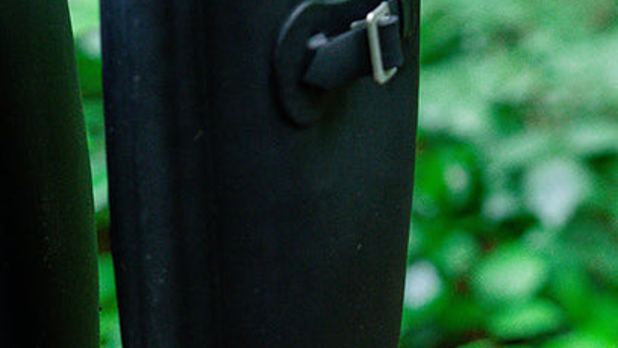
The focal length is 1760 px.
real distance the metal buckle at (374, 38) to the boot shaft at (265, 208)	7.2 cm.
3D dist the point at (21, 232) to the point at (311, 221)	11.0 cm.
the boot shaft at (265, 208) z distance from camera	63.5 cm.
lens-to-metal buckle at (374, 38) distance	62.8 cm.
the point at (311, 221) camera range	64.4 cm.
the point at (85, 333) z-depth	71.1 cm.
